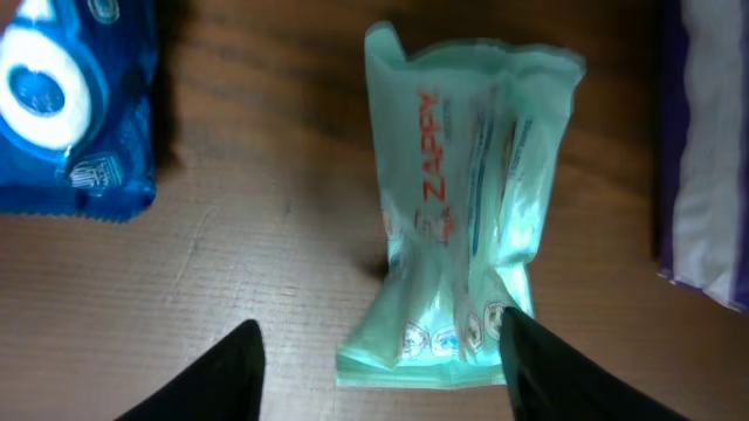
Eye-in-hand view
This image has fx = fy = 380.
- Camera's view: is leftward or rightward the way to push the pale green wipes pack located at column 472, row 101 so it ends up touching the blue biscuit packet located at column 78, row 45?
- Leftward
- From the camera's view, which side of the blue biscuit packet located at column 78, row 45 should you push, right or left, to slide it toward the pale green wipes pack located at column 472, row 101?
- Left
